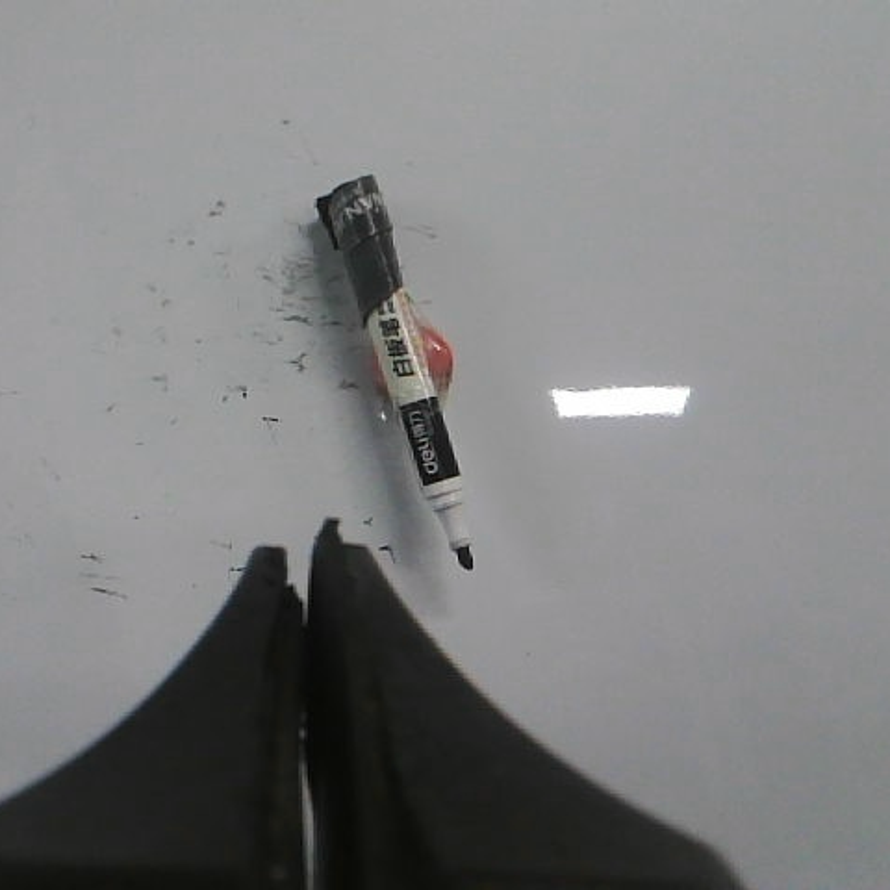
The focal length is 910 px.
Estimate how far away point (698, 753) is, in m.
0.321
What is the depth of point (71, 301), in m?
0.338
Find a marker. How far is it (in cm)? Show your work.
Location: (353, 212)
Edge pixels: (342, 184), (463, 509)
Apparent span = sqrt((463 - 342)**2 + (509 - 184)**2) = 347 px
True span ~ 11.8 cm
Depth = focal length * true span / apparent span = 910 * 11.8 / 347 = 30.9 cm
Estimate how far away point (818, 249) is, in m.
0.334
